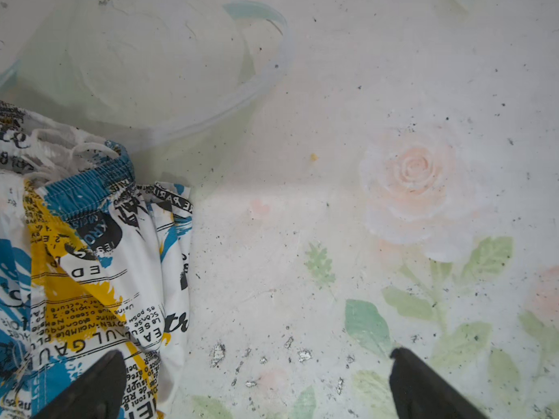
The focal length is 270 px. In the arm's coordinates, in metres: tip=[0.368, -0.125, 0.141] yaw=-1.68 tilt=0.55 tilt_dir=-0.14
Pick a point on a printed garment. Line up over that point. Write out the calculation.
Printed garment: pixel (6, 293)
Spot straight below the gripper: (254, 294)
Error right in the image ≈ -0.158 m
Error up in the image ≈ 0.010 m
Image right, in the arm's axes = (cos(yaw), sin(yaw)) = (cos(-1.68), sin(-1.68)) = (-0.109, -0.994)
Image up, in the arm's axes = (-sin(yaw), cos(yaw)) = (0.994, -0.109)
Move = error right × image right + error up × image up = -0.158 × (-0.109, -0.994) + 0.010 × (0.994, -0.109) = (0.027, 0.156) m
New position = tip + move = (0.368, -0.125) + (0.027, 0.156) = (0.395, 0.031) m
Distance to move = √(0.027² + 0.156²) = 0.158 m
Lined up to begin with (within 0.02 m)? 0.158 ≥ 0.02, so no
